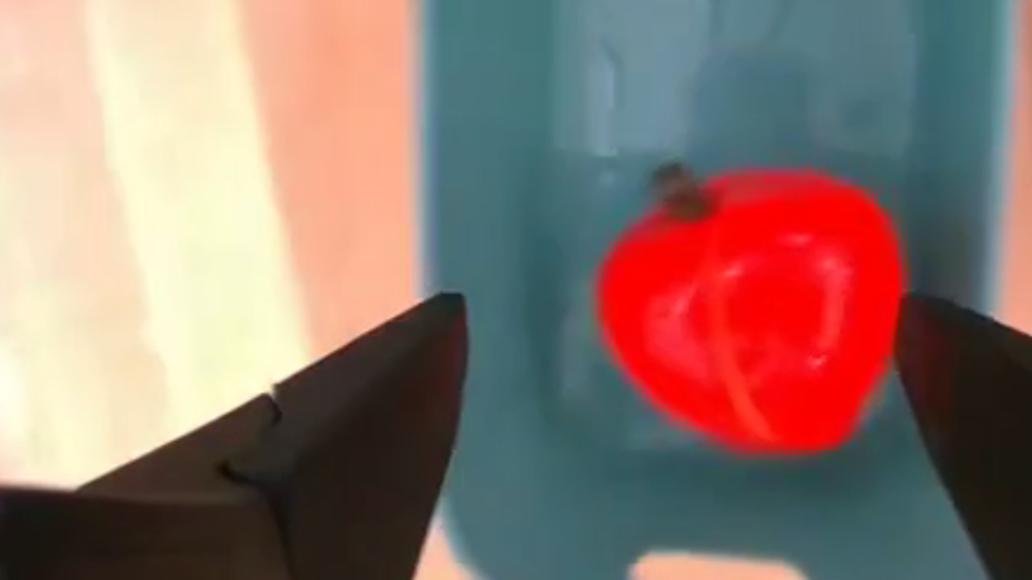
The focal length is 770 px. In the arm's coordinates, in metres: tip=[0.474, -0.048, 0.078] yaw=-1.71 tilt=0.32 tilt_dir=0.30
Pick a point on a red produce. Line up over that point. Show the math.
Red produce: at (753, 306)
Where the gripper would land: (697, 301)
Gap right in the image ≈ 0.009 m
Gap up in the image ≈ -0.001 m
Image right, in the arm's axes = (cos(yaw), sin(yaw)) = (cos(-1.71), sin(-1.71)) = (-0.139, -0.990)
Image up, in the arm's axes = (-sin(yaw), cos(yaw)) = (0.990, -0.139)
Move = gap right × image right + gap up × image up = 0.009 × (-0.139, -0.990) + (-0.001) × (0.990, -0.139) = (-0.002, -0.009) m
Target = tip + move = (0.474, -0.048) + (-0.002, -0.009) = (0.472, -0.057) m
Length of the move = √((-0.002)² + (-0.009)²) = 0.009 m
Lined up to begin with (within 0.02 m)? 0.009 < 0.02, so yes
